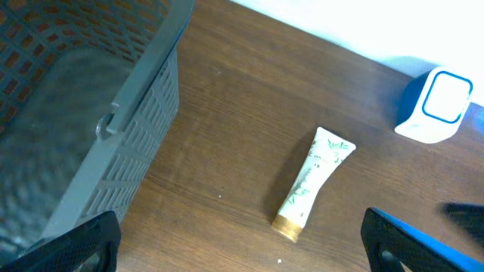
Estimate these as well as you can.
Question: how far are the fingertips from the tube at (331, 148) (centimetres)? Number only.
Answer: 39.7

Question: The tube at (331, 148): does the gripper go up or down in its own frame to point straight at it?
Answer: down

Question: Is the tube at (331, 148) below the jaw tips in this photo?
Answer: no

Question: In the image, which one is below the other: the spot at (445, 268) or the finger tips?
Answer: the spot at (445, 268)

